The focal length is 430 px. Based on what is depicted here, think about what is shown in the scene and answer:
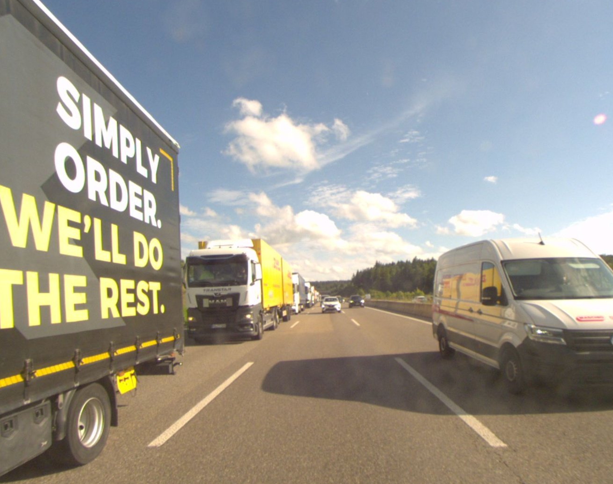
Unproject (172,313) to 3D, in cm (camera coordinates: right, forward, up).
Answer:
(-196, 624, -106)

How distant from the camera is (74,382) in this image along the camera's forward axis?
145 inches

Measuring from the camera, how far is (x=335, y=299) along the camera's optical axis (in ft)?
141

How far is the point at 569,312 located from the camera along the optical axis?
6.76 metres

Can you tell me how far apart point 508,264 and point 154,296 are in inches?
251

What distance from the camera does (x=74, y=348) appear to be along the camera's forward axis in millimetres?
3775

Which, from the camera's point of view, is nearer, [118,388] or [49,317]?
[49,317]

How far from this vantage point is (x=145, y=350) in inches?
204

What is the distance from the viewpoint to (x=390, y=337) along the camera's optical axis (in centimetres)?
1598

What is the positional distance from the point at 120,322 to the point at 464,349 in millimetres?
6328

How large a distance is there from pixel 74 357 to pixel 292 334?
15516 mm

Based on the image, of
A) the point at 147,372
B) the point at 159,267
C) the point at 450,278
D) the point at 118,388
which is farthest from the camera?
the point at 450,278

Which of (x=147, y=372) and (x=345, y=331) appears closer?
(x=147, y=372)

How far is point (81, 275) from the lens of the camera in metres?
4.03

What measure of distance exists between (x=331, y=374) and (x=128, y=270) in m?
5.31

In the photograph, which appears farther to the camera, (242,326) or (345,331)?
(345,331)

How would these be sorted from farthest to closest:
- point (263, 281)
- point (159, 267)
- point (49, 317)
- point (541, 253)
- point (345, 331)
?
point (345, 331), point (263, 281), point (541, 253), point (159, 267), point (49, 317)

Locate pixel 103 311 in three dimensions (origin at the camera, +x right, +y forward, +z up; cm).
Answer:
(-210, 447, -74)

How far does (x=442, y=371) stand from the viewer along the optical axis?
869 cm

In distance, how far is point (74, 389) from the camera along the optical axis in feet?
12.1

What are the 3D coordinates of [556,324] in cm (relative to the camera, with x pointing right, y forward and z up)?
(399, 650, -132)

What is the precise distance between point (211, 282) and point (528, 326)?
1208 cm

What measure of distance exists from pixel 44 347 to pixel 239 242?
45.5 ft
